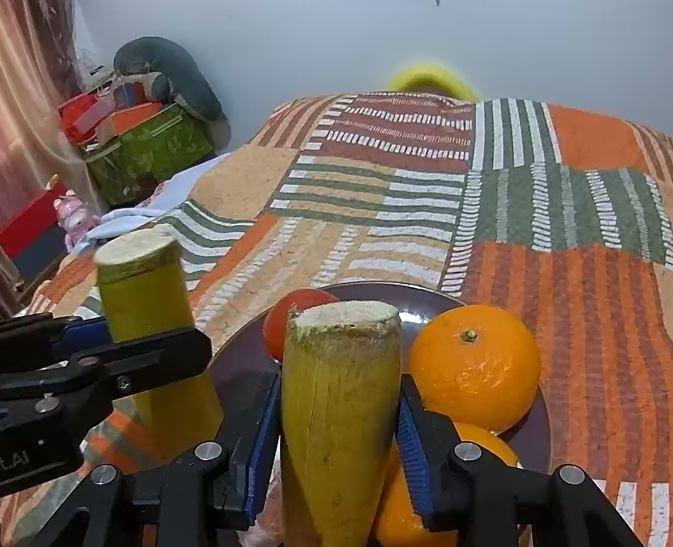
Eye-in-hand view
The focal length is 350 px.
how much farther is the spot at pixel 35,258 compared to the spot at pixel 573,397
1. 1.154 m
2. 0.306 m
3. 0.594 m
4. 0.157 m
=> 3
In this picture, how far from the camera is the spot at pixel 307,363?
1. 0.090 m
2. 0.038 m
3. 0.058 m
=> 1
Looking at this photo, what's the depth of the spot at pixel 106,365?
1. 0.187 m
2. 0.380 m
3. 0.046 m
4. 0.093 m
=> 4
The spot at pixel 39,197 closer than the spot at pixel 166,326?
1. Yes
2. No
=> 2
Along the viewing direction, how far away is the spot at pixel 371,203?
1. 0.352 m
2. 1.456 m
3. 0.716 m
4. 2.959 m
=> 1
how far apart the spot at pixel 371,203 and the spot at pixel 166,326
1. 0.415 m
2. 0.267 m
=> 2
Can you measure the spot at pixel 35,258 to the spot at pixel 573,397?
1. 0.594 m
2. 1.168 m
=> 2
